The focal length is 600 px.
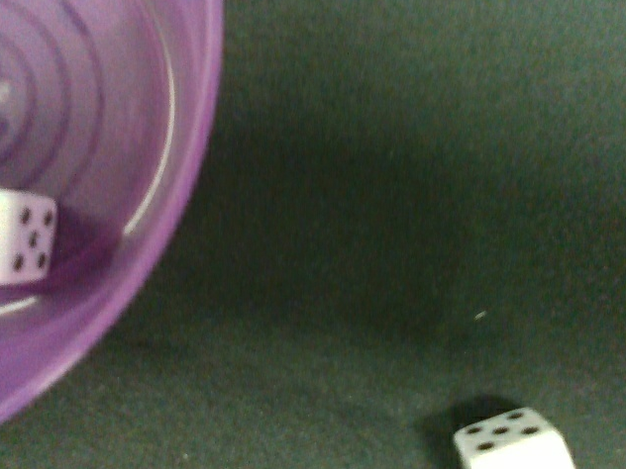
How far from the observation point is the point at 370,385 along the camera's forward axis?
0.12 metres

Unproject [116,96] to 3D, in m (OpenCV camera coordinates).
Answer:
(-0.037, -0.026, 0.116)

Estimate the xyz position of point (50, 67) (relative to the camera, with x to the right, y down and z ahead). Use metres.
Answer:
(-0.050, -0.032, 0.116)

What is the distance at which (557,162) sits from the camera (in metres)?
0.12

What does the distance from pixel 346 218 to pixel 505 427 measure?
0.05 meters

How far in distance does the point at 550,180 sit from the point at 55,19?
99 millimetres

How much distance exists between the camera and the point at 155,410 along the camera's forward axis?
117 mm

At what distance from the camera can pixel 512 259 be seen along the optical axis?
116 mm

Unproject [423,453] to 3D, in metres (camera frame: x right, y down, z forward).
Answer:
(0.021, 0.042, 0.116)

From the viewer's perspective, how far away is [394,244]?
0.383ft

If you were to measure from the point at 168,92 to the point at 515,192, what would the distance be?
7.0 centimetres

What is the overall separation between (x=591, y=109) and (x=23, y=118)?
10.8cm

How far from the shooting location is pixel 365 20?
4.63 inches

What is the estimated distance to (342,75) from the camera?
0.12m

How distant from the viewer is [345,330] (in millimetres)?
116

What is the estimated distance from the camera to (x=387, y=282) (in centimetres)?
11.7

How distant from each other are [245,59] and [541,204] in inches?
2.51
